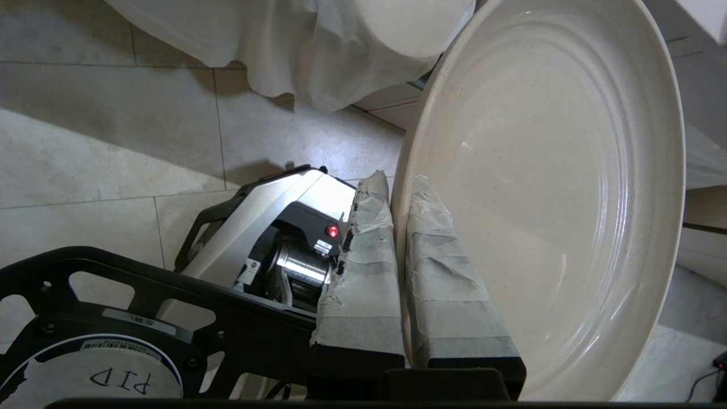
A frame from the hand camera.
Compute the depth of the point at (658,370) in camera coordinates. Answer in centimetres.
193

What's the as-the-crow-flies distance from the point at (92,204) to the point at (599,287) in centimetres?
110

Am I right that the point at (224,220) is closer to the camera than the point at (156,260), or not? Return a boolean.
True

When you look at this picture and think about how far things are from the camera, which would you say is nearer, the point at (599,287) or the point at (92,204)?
point at (599,287)

